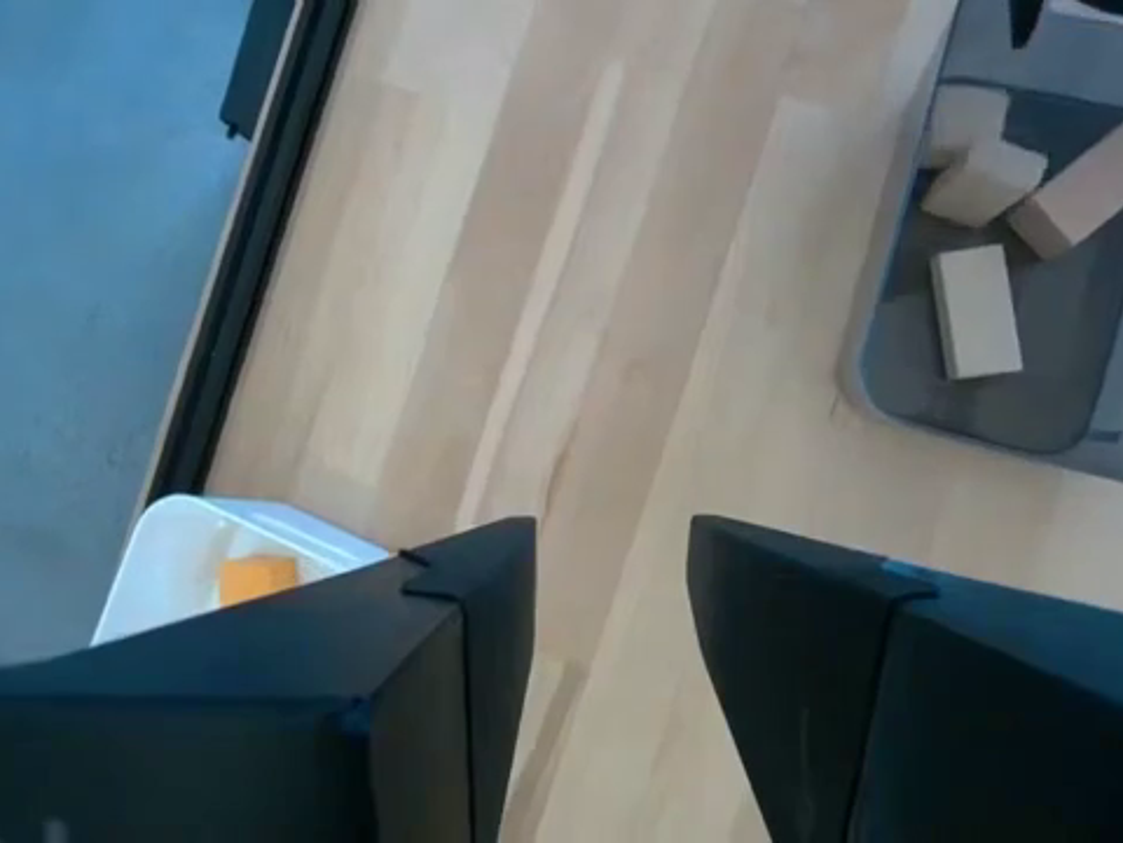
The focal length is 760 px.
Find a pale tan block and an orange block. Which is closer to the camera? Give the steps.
Pale tan block: pixel (972, 284), depth: about 35.9 cm
Orange block: pixel (265, 570), depth: about 40.5 cm
Compare the depths: 35.9 < 40.5
Answer: pale tan block
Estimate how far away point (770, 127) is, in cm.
39.5
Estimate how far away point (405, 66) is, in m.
0.43
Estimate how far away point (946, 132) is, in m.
0.35
